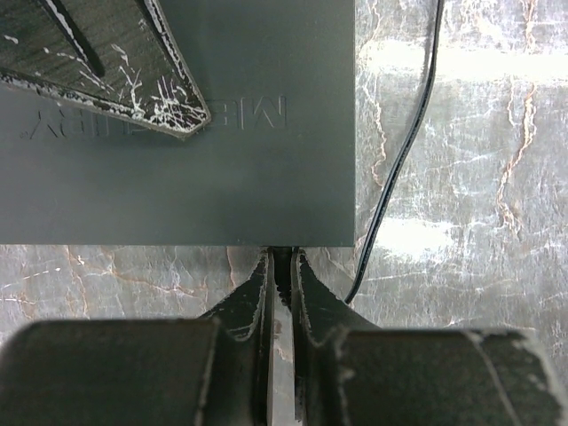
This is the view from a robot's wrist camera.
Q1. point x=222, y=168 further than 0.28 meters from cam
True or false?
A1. false

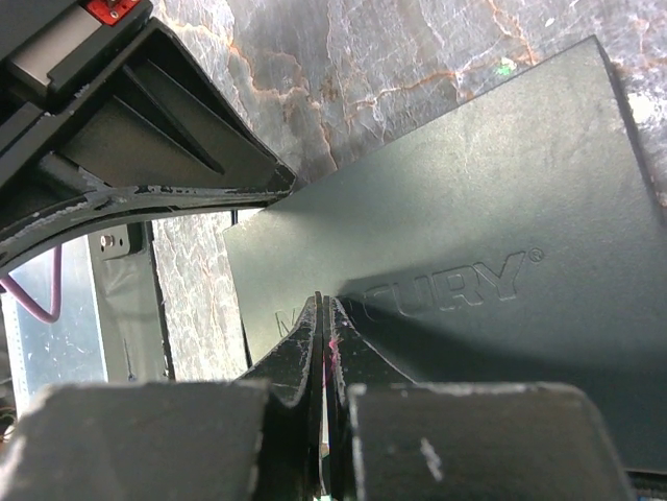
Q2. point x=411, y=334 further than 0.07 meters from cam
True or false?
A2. true

